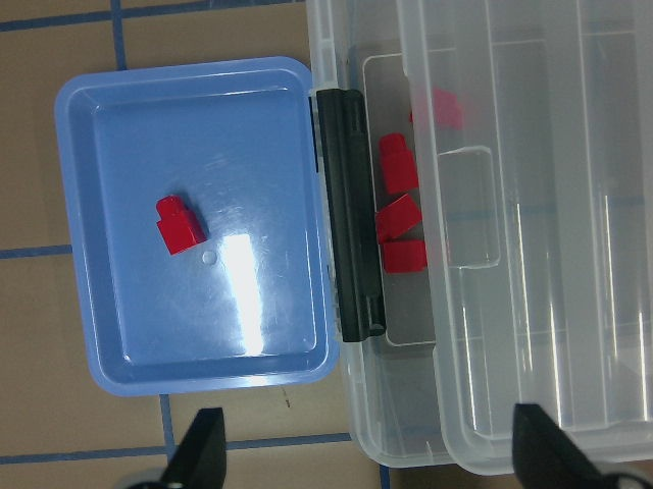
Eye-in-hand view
Seen from the camera, the red block @ 180,228 lies at a depth of 481 millimetres.
A gripper closing on the red block @ 180,228 needs an opening of about 38 millimetres.
Along its longest axis, the red block @ 180,228 measures 58 millimetres.
